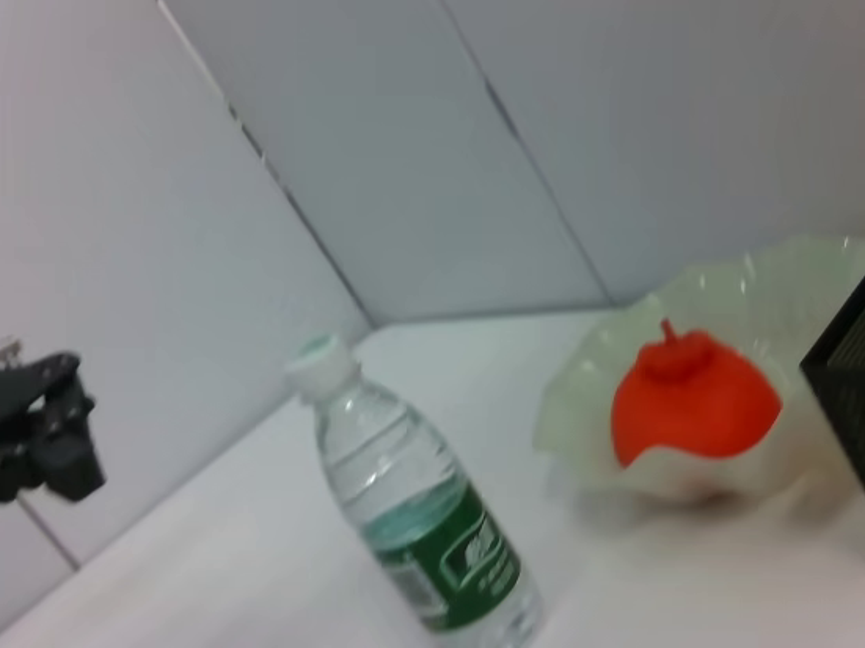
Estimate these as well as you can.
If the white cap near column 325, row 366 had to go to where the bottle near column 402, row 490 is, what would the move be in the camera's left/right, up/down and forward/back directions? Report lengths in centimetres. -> 3.4 centimetres to the right, 5.8 centimetres down, 0.7 centimetres forward
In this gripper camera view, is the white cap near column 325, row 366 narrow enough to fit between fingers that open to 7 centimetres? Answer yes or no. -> yes
